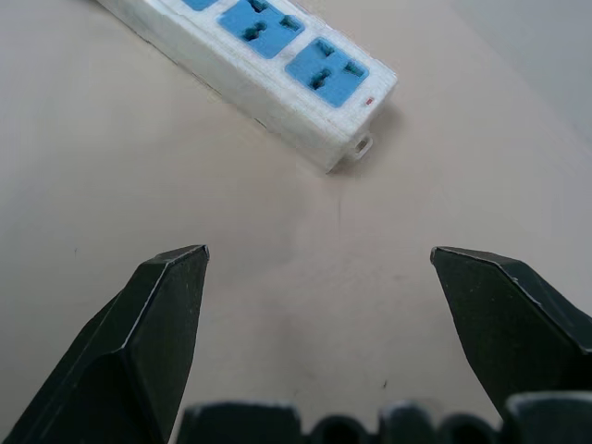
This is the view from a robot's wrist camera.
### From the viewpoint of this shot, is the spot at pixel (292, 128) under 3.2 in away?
No.

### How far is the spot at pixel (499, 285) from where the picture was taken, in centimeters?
7.2 cm.

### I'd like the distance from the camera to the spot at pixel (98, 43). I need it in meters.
0.209 m.

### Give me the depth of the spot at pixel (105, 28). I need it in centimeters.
21.3 cm.

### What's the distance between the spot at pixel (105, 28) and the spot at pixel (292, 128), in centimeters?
13.0 cm.

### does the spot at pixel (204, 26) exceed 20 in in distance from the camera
No.

